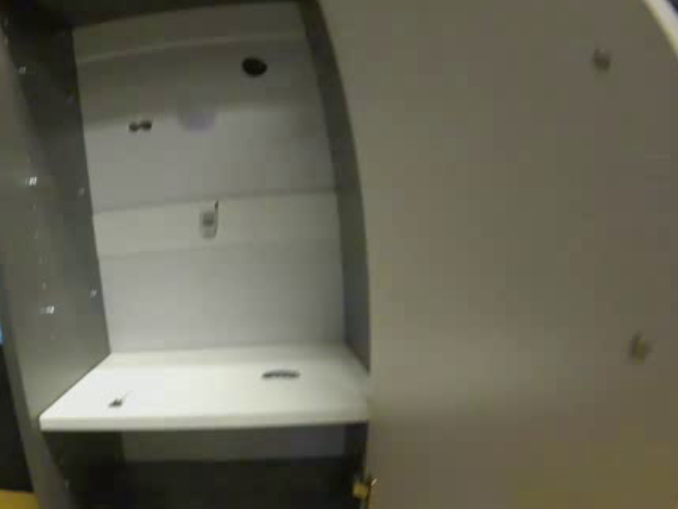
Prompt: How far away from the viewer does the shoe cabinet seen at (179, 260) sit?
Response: 66.2 cm

